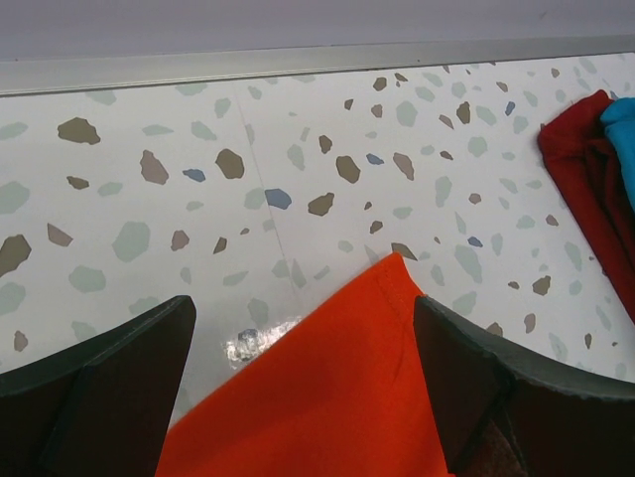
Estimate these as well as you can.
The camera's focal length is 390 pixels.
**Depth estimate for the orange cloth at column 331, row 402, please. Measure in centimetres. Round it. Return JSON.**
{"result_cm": 20}

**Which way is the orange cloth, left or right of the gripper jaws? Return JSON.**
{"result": "right"}

